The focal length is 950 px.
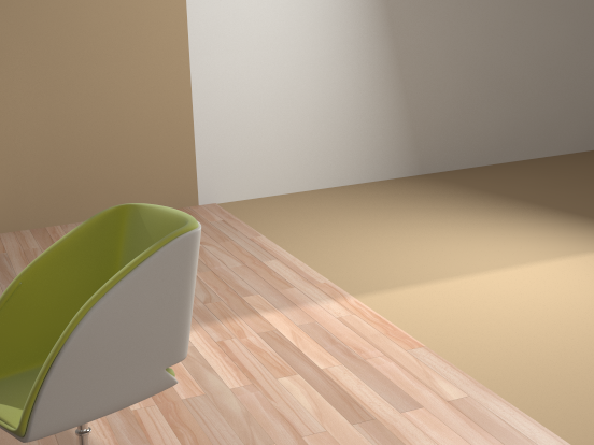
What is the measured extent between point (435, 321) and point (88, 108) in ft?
8.30

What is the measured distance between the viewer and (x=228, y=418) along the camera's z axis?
10.1 feet

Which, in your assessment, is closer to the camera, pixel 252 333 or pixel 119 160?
pixel 252 333

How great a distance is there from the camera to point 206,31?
549cm

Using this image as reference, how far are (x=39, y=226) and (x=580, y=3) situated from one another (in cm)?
392

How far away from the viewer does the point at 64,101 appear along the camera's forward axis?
17.3ft

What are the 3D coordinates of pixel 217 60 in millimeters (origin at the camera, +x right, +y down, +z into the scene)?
(-471, -963, 5566)

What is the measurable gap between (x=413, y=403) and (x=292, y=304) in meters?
1.02

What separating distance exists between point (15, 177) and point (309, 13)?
78.7 inches

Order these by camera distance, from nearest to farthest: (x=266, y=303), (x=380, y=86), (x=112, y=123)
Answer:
(x=266, y=303)
(x=112, y=123)
(x=380, y=86)

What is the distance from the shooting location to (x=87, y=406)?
217 cm

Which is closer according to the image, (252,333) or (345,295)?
(252,333)

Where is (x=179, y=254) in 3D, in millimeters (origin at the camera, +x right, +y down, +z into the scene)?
(-281, 74, 2268)

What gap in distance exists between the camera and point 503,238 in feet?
15.9

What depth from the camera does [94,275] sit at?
2.50 m

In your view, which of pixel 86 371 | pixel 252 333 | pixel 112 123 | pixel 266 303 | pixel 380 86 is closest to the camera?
pixel 86 371

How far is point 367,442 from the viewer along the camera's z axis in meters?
2.91

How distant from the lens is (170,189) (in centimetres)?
564

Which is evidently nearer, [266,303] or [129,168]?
[266,303]

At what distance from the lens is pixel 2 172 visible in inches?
206

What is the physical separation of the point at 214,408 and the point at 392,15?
138 inches

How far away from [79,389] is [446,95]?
4521 mm

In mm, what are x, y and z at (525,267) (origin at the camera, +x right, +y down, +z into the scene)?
(1047, 200, 4408)
